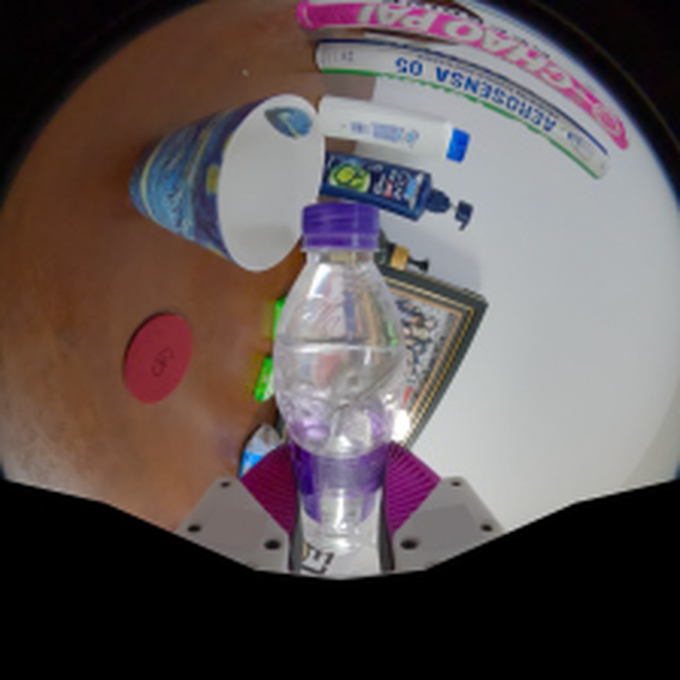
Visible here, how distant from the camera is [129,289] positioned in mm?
145

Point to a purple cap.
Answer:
(347, 223)

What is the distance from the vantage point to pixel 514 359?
0.514m

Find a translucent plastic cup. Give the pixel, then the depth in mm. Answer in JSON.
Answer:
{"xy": [220, 168], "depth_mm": 71}

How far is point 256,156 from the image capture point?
0.112 metres

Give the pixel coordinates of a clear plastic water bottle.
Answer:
[335, 350]

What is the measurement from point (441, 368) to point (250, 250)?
1.600ft

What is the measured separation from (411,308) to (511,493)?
0.762 metres

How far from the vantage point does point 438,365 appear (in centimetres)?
52.6

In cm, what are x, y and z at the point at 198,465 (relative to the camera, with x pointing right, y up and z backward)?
(-21.6, -19.3, -32.4)

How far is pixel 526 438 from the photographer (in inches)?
22.31

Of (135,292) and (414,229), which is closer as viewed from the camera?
(135,292)

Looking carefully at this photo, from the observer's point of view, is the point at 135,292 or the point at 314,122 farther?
the point at 135,292

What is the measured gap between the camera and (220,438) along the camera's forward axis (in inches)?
14.70

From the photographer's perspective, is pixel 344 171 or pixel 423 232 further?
pixel 423 232

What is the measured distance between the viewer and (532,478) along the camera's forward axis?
60.3 centimetres

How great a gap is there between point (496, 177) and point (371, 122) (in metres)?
0.308

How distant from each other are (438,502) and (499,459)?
0.742m

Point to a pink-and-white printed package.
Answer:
(484, 50)

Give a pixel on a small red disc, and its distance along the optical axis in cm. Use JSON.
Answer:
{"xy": [153, 362], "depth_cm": 19.4}

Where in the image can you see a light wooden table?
(107, 305)

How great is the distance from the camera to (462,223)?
1.067 feet

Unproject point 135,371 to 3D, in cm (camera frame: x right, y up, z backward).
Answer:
(-17.5, -2.8, -17.2)
